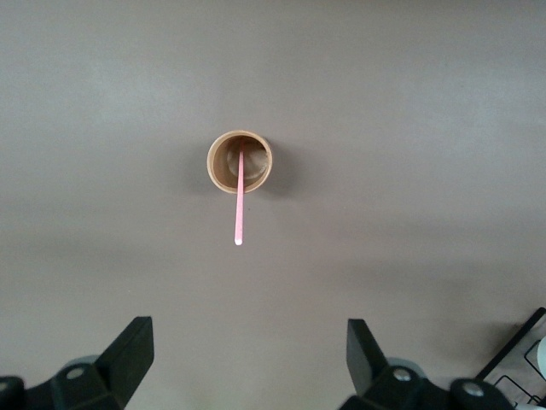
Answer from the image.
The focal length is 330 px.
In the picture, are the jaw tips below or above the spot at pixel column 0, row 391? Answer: above
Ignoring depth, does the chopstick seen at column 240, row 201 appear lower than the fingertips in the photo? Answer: no
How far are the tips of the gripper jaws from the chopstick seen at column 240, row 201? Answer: 240 mm
